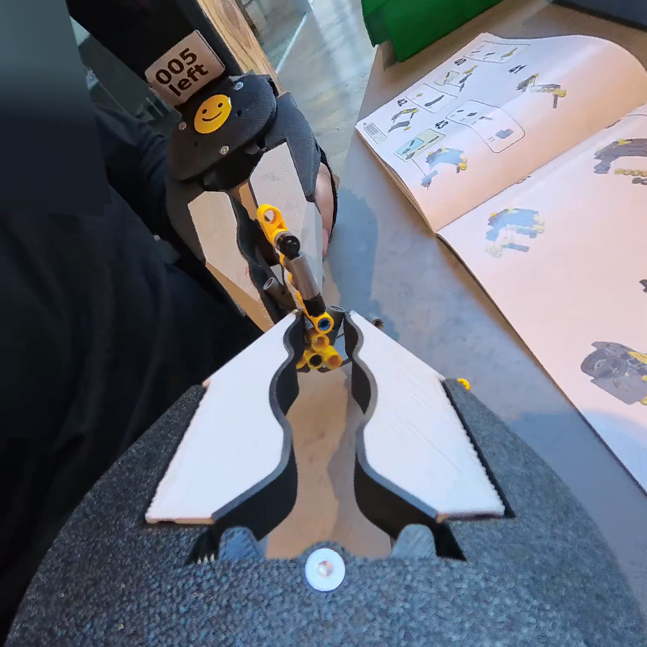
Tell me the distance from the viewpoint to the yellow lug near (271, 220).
~13.3 cm.
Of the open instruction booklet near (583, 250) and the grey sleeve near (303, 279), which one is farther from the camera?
The open instruction booklet.
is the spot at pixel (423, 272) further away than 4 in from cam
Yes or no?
Yes.
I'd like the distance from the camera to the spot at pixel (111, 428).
~23.1 cm.
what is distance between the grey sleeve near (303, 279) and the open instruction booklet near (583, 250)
~12.9 cm.
